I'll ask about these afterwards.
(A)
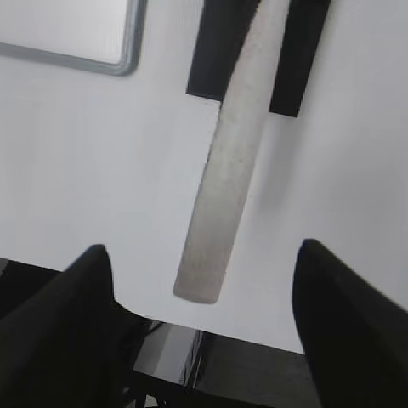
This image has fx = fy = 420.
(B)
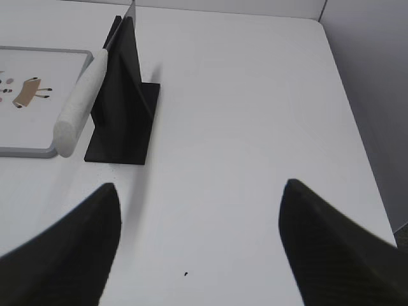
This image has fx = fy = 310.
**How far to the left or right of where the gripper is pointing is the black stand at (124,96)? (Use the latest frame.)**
Just about 9 centimetres left.

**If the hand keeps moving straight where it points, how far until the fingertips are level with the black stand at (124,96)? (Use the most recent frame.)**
29 centimetres along the approach axis.

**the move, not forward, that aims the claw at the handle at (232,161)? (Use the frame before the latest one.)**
That's 1 centimetre right and 2 centimetres up.

